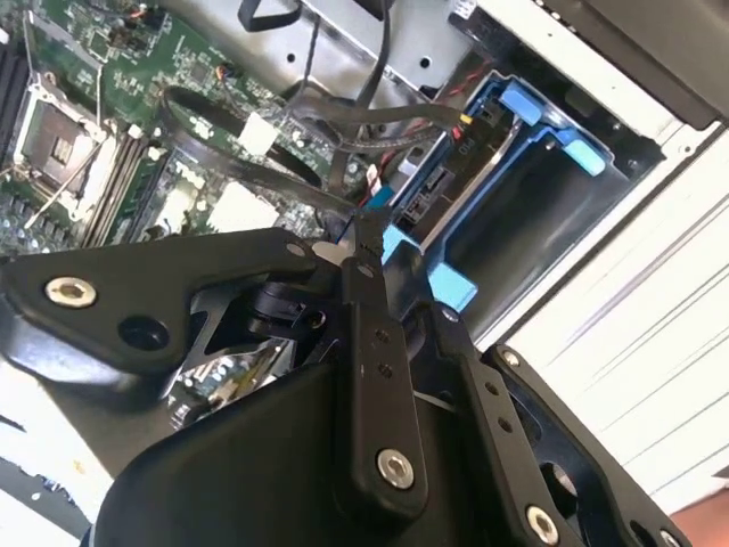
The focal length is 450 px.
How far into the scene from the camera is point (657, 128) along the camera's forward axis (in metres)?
0.153

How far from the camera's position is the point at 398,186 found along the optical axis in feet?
0.832

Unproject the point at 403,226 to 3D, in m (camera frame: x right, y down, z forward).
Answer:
(0.018, -0.021, 0.200)

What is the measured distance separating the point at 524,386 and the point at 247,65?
309 mm

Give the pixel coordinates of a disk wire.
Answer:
(370, 225)

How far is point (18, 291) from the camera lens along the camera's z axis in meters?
0.064

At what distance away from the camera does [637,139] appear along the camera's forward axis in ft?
0.542

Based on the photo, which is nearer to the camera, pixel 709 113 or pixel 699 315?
pixel 709 113

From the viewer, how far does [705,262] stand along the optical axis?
32.7 cm

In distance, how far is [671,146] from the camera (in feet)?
0.507

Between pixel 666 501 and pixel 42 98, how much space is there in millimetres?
635

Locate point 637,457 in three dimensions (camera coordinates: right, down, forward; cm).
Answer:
(24.2, 16.4, 39.4)

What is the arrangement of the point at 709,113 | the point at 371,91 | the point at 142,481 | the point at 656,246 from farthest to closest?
the point at 656,246
the point at 371,91
the point at 709,113
the point at 142,481

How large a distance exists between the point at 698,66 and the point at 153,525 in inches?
7.34

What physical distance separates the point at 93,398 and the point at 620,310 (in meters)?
0.374

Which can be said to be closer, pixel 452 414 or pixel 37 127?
pixel 452 414

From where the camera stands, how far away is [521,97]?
165 millimetres

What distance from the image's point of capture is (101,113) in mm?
346
